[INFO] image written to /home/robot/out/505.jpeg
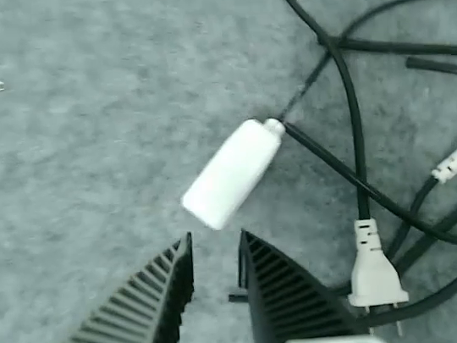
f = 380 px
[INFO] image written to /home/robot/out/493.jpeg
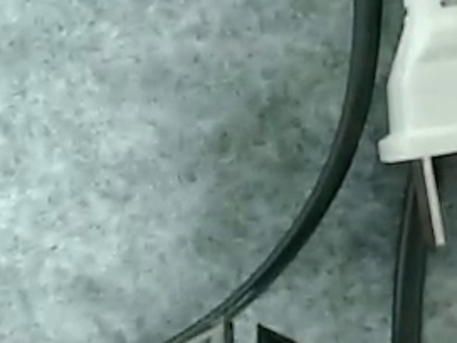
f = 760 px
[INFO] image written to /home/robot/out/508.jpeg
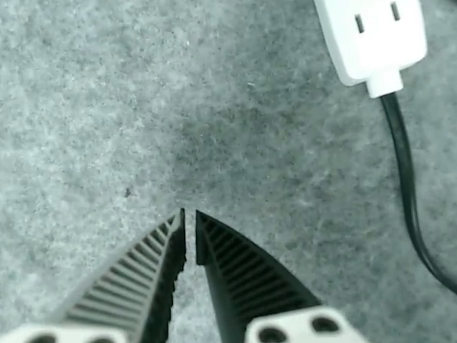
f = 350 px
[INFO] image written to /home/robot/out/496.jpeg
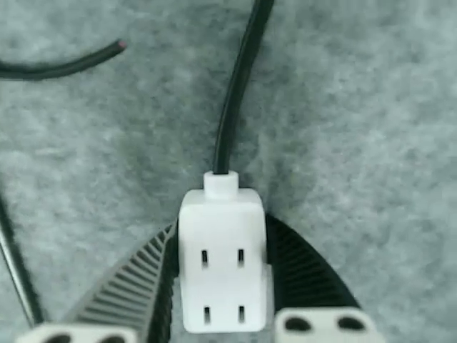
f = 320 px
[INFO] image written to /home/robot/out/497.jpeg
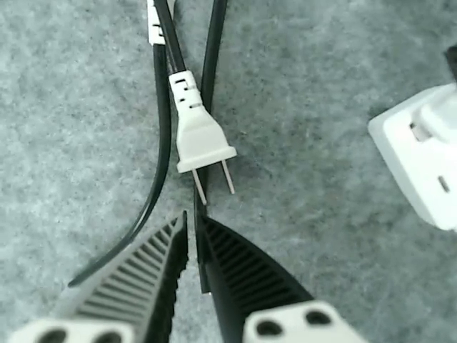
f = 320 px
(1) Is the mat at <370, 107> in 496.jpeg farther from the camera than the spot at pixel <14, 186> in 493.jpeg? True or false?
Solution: False.
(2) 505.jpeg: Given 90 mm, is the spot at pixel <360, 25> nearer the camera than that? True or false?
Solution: False.
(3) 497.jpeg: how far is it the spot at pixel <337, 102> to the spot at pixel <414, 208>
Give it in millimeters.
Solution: 48
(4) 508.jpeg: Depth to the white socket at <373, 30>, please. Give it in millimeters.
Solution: 111
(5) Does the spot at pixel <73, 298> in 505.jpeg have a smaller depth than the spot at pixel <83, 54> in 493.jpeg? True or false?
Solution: False.
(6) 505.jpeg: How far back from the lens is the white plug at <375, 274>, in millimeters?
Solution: 155
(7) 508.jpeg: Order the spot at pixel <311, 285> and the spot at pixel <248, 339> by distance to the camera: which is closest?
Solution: spot at pixel <248, 339>
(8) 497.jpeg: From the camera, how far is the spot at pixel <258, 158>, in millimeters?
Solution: 120
